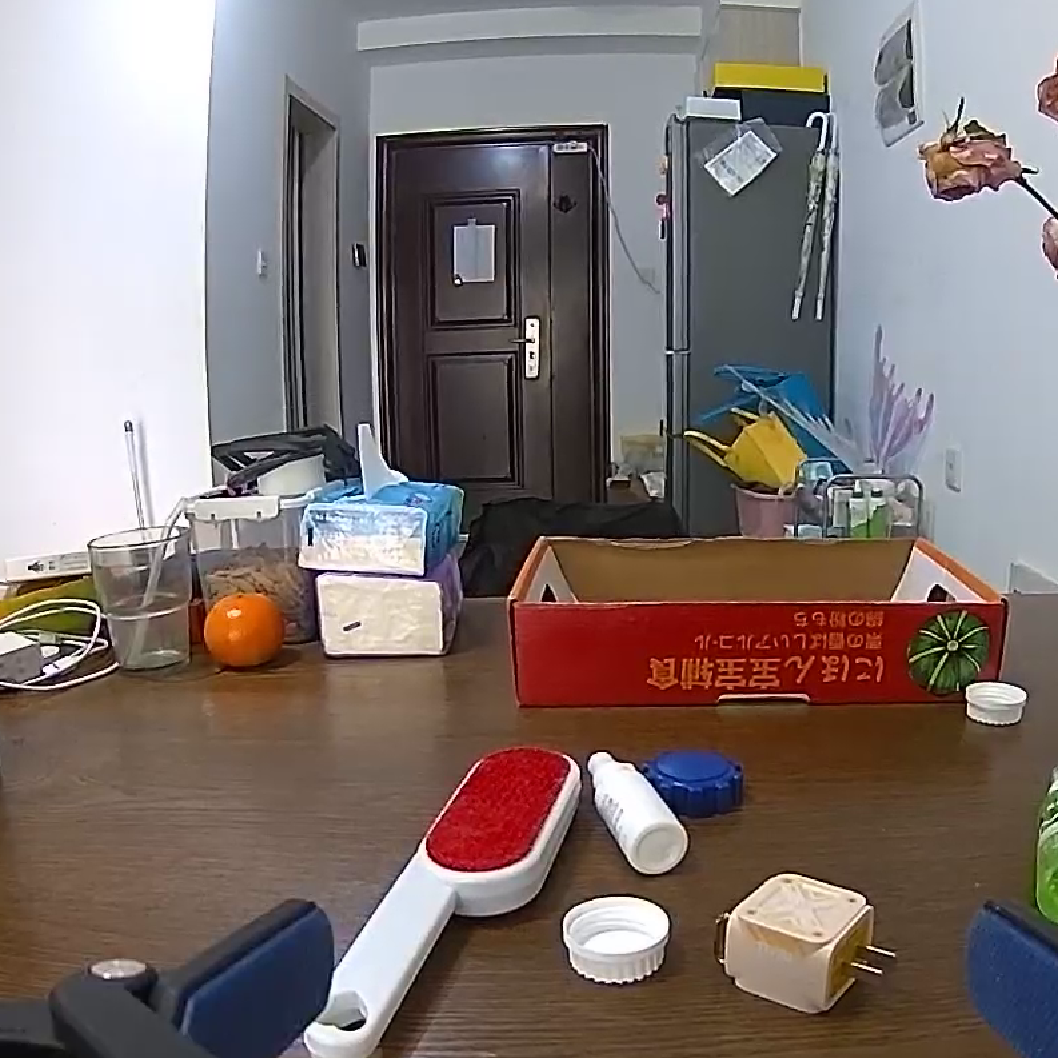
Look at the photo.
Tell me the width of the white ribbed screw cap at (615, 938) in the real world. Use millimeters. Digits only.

41

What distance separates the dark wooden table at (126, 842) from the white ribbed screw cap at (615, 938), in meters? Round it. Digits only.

0.27

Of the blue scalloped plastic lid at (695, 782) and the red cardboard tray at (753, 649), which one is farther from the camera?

red cardboard tray

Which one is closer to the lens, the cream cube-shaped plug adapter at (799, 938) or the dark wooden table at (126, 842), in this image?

cream cube-shaped plug adapter

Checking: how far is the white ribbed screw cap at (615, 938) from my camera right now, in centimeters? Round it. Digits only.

38

